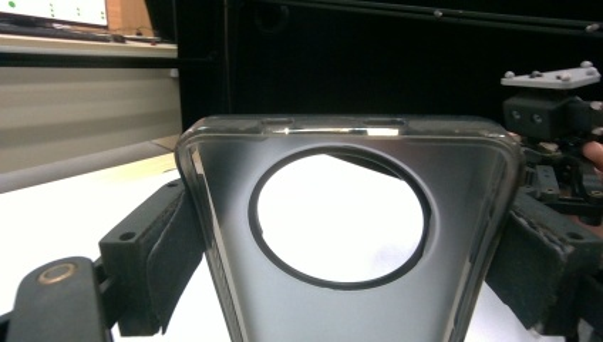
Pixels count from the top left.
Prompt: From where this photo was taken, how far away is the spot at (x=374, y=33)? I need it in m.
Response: 1.234m

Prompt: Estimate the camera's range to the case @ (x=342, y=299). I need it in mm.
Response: 89mm

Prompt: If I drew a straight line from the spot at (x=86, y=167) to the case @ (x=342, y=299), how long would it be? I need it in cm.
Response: 172.9cm

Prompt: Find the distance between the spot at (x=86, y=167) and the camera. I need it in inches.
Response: 57.7in

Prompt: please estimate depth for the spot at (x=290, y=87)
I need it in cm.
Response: 150.6cm

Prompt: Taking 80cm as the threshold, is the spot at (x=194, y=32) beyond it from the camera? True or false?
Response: true

